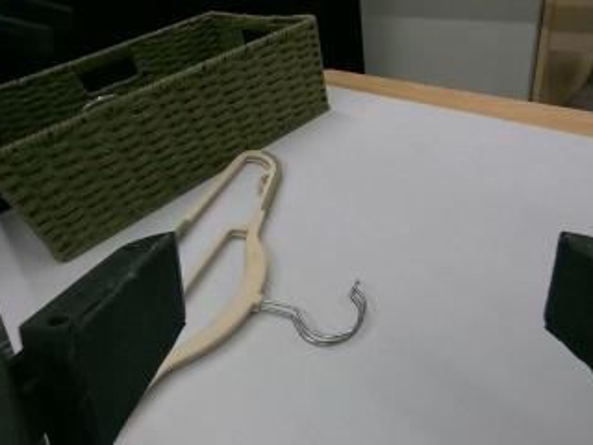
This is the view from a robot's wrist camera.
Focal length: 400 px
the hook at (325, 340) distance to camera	10.7 inches
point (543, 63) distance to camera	51.1 inches
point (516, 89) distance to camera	55.0 inches
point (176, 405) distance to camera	10.3 inches
